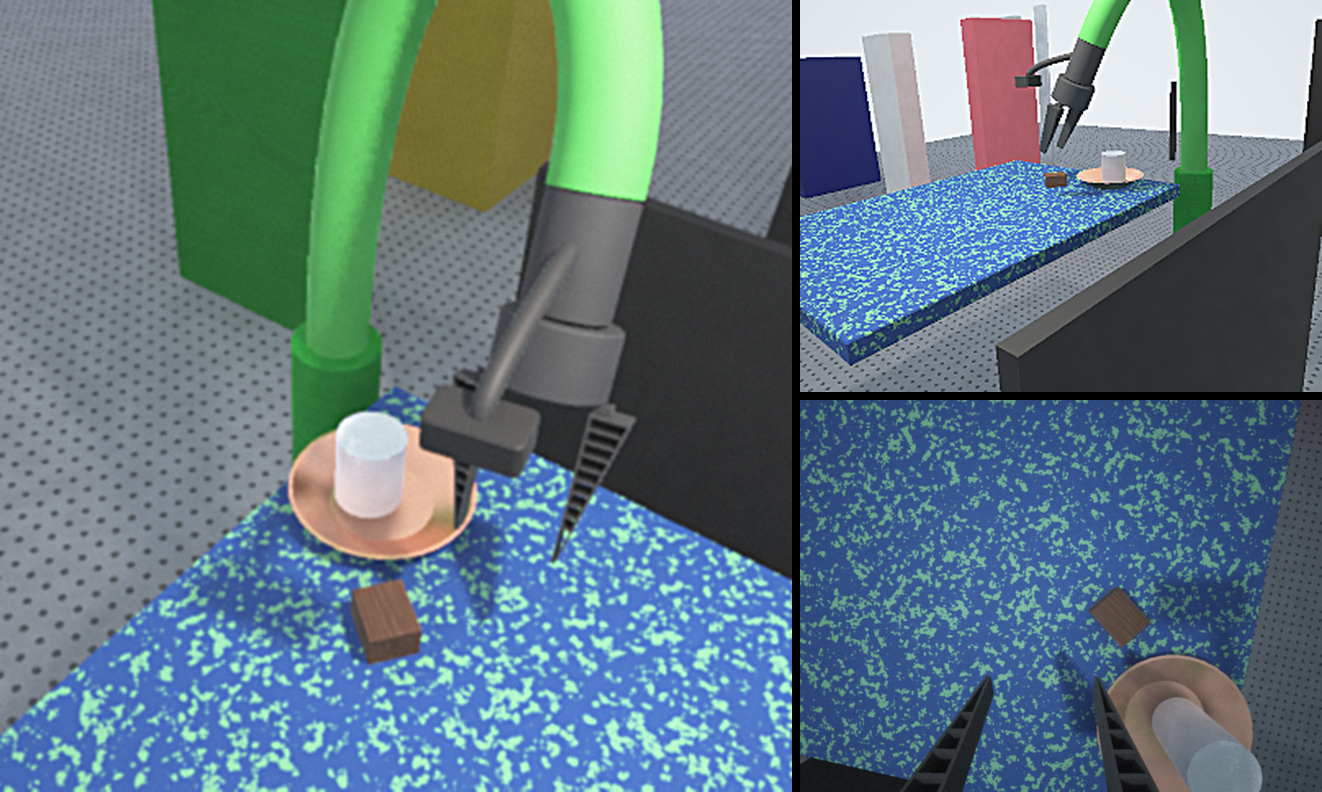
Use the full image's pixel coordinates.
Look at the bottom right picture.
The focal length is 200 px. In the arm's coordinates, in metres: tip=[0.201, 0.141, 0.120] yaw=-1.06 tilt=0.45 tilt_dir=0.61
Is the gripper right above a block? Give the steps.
Block: pixel (1119, 616)
Going straight down, the gripper lands at: (1054, 646)
Error right in the picture ≈ 0.067 m
Error up in the picture ≈ 0.037 m
Picture right, in the arm's axes = (cos(yaw), sin(yaw)) = (cos(-1.06), sin(-1.06)) = (0.489, -0.872)
Picture up, in the arm's axes = (-sin(yaw), cos(yaw)) = (0.872, 0.489)
Move = error right × picture right + error up × picture up = 0.067 × (0.489, -0.872) + 0.037 × (0.872, 0.489) = (0.065, -0.040) m
Goal = tip + move = (0.201, 0.141) + (0.065, -0.040) = (0.266, 0.101) m
Distance to move = √(0.065² + (-0.040)²) = 0.076 m
Lined up (within 0.02 m)? 0.076 ≥ 0.02, so no
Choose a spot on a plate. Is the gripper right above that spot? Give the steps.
Plate: pixel (1173, 683)
Going straight down, the gripper lands at: (1054, 646)
Error right in the picture ≈ 0.132 m
Error up in the picture ≈ -0.037 m
Picture right, in the arm's axes = (cos(yaw), sin(yaw)) = (cos(-1.06), sin(-1.06)) = (0.489, -0.872)
Picture up, in the arm's axes = (-sin(yaw), cos(yaw)) = (0.872, 0.489)
Move = error right × picture right + error up × picture up = 0.132 × (0.489, -0.872) + (-0.037) × (0.872, 0.489) = (0.032, -0.133) m
Goal = tip + move = (0.201, 0.141) + (0.032, -0.133) = (0.233, 0.008) m
Distance to move = √(0.032² + (-0.133)²) = 0.137 m
Lined up (within 0.02 m)? 0.137 ≥ 0.02, so no
